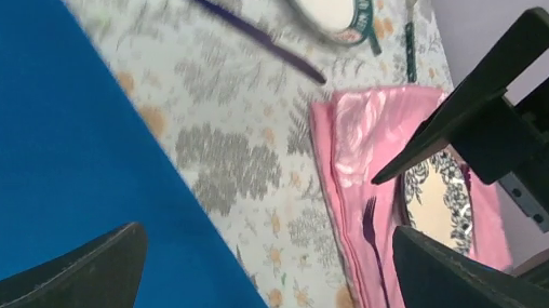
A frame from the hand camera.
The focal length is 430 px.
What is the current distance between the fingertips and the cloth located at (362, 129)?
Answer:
Something like 43.5 cm.
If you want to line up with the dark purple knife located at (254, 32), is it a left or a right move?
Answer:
Hmm, left.
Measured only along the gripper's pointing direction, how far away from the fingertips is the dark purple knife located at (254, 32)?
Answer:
Roughly 35.5 cm.
